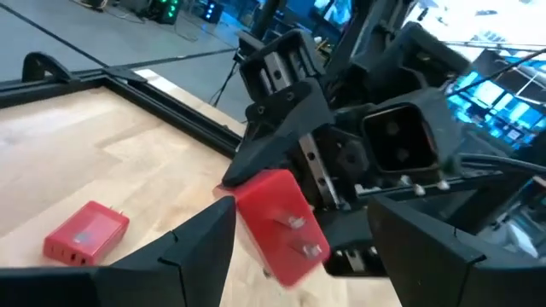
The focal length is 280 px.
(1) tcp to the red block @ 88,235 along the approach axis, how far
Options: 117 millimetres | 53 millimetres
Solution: 117 millimetres
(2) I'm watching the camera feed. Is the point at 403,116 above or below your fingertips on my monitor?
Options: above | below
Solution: above
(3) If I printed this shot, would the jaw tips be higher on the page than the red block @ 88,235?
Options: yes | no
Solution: yes
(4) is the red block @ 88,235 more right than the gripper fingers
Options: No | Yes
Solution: No
